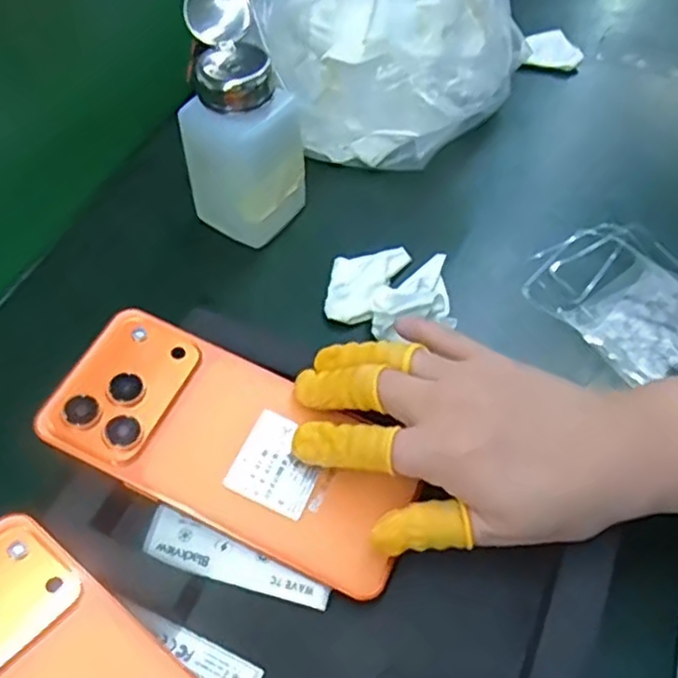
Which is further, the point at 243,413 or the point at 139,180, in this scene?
the point at 139,180

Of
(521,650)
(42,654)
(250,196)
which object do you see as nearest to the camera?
(42,654)

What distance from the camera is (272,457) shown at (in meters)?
0.296

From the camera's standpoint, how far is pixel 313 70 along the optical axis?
1.445 feet

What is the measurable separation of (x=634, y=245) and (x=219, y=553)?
29.8cm

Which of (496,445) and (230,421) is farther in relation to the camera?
(230,421)

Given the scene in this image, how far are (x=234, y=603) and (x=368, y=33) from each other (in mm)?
328

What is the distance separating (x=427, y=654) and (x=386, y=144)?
0.991 feet

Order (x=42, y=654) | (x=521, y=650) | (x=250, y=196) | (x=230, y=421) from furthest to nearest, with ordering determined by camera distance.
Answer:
(x=250, y=196) → (x=230, y=421) → (x=521, y=650) → (x=42, y=654)

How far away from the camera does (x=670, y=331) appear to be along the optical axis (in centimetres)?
37.5

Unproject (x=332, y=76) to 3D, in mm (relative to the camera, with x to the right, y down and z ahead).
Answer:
(-5, -167, 440)

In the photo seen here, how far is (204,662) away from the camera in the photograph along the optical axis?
0.264 meters

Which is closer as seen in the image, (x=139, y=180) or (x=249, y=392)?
(x=249, y=392)

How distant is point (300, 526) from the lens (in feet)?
0.927

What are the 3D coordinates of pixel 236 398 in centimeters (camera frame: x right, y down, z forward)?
(-4.7, 2.7, 31.0)

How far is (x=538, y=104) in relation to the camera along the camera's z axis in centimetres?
50.6

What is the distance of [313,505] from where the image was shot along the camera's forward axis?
28.8 centimetres

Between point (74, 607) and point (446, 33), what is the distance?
1.219ft

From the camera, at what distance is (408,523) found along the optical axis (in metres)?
0.264

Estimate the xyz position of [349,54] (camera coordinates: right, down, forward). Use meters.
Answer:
(0.006, -0.172, 0.417)

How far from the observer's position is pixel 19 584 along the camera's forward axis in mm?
247
